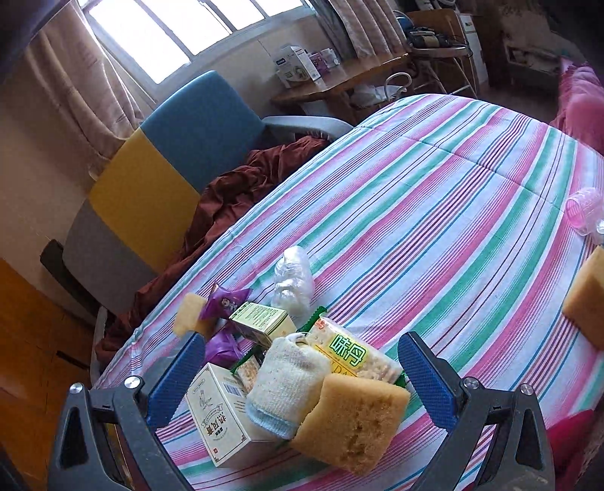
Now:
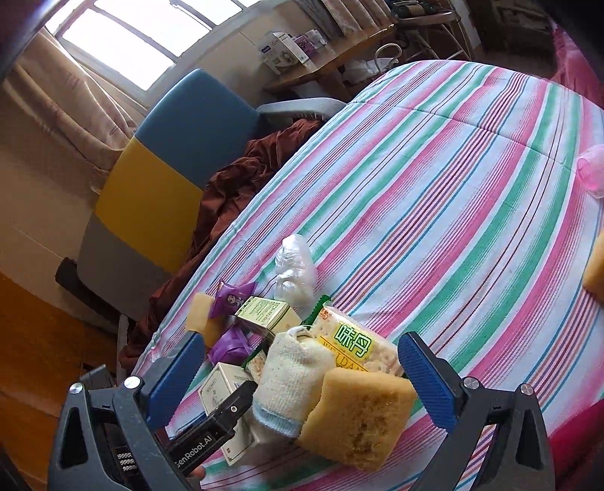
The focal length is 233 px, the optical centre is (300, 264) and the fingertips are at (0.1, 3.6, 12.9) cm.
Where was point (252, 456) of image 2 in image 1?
[240, 458]
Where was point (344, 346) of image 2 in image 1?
[339, 355]
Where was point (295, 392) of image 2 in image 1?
[293, 394]
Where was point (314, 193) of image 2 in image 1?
[316, 209]
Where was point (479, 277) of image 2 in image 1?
[467, 300]
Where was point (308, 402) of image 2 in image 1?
[305, 405]
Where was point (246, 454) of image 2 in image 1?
[234, 455]
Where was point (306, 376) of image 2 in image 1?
[305, 380]
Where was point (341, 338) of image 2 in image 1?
[336, 347]
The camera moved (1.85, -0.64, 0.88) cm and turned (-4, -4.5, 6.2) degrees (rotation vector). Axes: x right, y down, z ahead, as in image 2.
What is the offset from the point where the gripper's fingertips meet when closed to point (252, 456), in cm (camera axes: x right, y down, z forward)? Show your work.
Same point in image 1: (240, 458)
Lens distortion: too large to triangulate
Depth ≈ 14.6 cm
Right of the camera ≈ -4.1 cm
Down from the camera ≈ 16.4 cm
Offset = (right, down, depth) - fingertips = (-4.1, 16.4, 14.6) - (0.1, 3.6, 12.9) = (-4.2, 12.8, 1.7) cm
If I closed now, would that point be between the fingertips? no
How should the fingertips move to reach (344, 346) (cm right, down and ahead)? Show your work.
Same point in image 1: (339, 355)
Lens distortion: small
Corrected for the turn = (339, 355) rotated by (4, 4.5, -6.2) degrees = (366, 333)
Parallax in x = 366 - 344 = 22 px
Pixels from centre = 366 - 300 = 66 px
Depth = (focal length × move right - pixels from centre × move ahead) / parallax = (233 × 1.85 - 66 × 0.88) / 22 = (431.05 - 58.08) / 22 = 372.97 / 22 = 17.0 cm
Right of the camera ≈ 3.4 cm
Down from the camera ≈ 6.3 cm
Offset = (right, down, depth) - fingertips = (3.4, 6.3, 17.0) - (0.1, 3.6, 12.9) = (3.3, 2.7, 4.1) cm
If I closed now, would that point be between the fingertips? no
